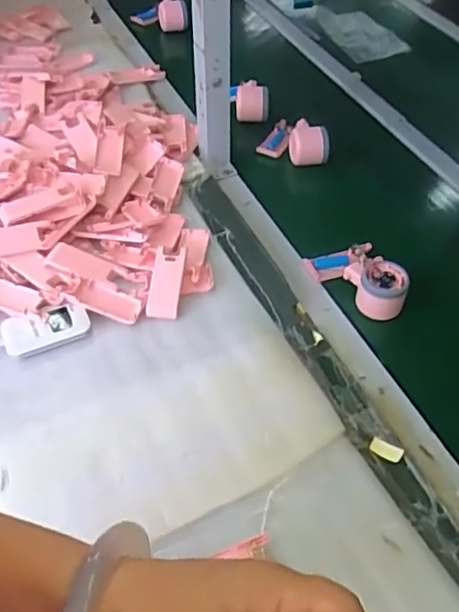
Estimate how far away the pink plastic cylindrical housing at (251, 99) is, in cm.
103.7
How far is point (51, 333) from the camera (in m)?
0.681
